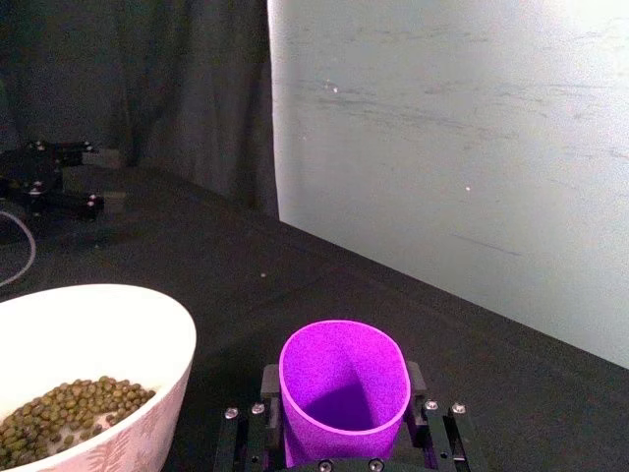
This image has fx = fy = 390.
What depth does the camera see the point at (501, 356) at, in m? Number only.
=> 0.333
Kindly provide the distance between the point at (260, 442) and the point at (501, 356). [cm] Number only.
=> 27.7
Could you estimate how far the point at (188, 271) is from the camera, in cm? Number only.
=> 43.7
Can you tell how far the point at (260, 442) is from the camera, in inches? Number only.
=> 5.0
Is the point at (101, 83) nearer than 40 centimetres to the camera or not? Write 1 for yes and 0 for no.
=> 0
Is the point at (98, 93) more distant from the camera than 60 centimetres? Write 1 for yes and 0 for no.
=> 1
